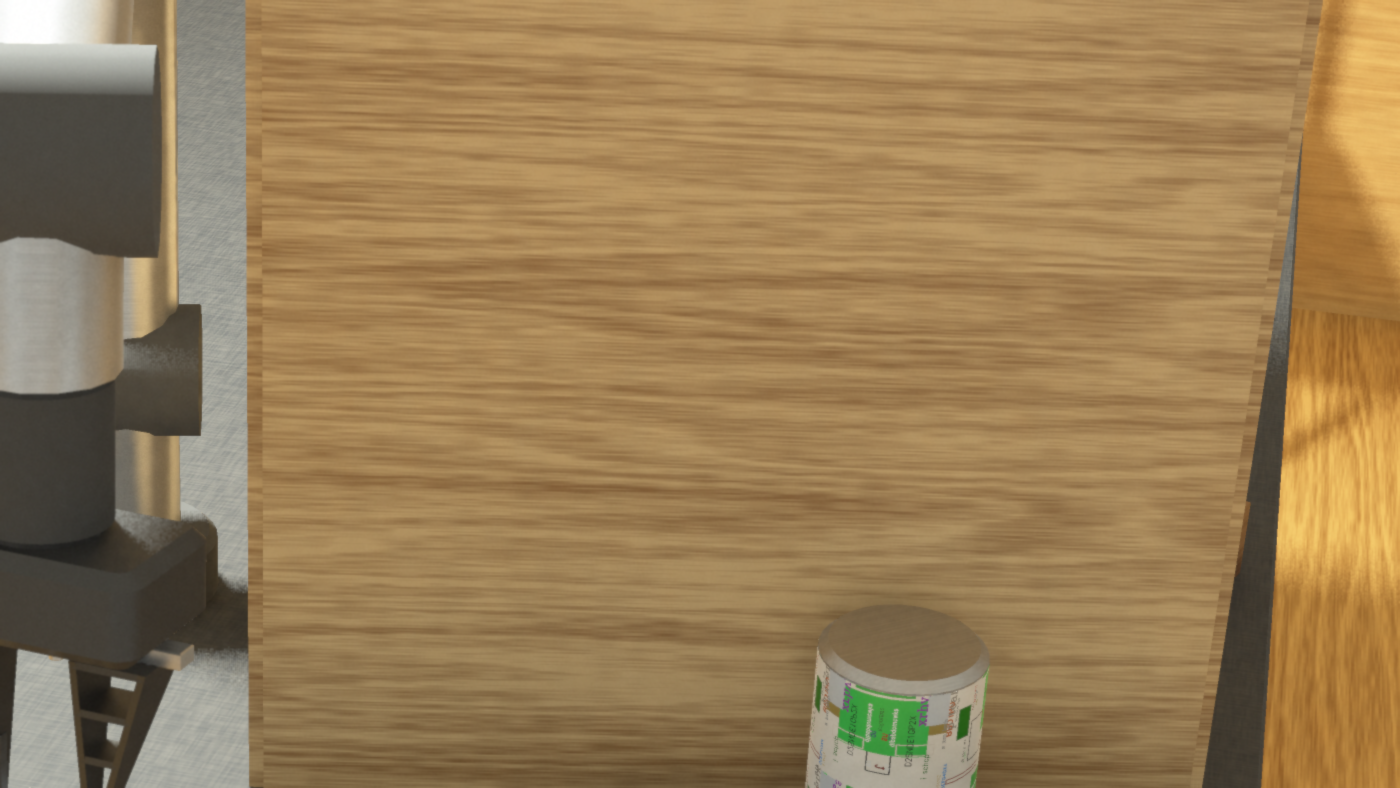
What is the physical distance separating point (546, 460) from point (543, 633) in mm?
85

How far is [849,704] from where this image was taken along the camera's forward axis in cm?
125.8

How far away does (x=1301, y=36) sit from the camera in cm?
121.9

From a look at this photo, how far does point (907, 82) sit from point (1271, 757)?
5.683ft

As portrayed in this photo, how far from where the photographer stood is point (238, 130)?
211.0cm

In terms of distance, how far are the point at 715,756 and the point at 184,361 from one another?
12.56 inches

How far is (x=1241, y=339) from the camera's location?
1.276 meters

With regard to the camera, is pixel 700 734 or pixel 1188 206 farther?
pixel 700 734

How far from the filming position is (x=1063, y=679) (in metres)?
1.343

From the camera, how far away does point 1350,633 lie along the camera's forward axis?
10.008 ft

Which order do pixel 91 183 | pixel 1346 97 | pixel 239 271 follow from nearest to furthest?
pixel 91 183, pixel 239 271, pixel 1346 97

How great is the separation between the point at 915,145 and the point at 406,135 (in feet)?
0.687

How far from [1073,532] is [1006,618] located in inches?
2.00

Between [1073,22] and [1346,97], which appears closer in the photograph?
[1073,22]

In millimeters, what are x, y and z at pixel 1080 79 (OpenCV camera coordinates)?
(156, -129, 1221)

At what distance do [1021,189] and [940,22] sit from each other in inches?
3.23

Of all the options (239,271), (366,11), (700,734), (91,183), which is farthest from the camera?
(239,271)

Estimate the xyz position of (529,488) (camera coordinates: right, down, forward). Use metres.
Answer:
(-0.074, 0.041, 1.286)

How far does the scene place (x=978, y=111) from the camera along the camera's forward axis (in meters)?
1.225

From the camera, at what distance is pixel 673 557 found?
1304mm

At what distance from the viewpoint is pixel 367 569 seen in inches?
51.09

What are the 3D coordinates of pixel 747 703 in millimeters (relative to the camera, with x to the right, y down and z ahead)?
(21, 139, 1338)

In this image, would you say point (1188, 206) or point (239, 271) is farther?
point (239, 271)
